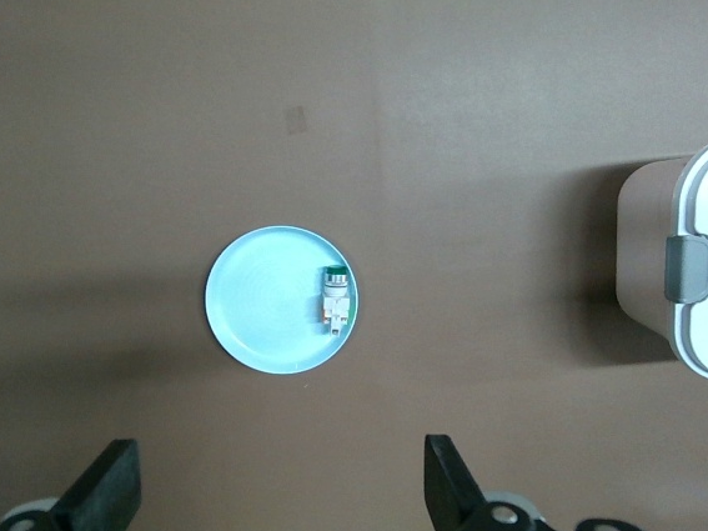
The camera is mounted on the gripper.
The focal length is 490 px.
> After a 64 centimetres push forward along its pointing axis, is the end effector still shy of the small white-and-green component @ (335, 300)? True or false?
False.
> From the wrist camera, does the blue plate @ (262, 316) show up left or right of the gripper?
Left.
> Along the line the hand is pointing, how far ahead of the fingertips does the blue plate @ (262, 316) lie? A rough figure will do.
44 centimetres.
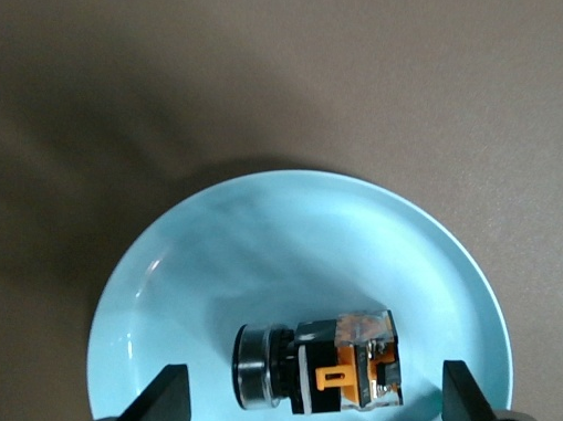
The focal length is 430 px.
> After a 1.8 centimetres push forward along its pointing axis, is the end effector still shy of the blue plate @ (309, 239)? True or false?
True.
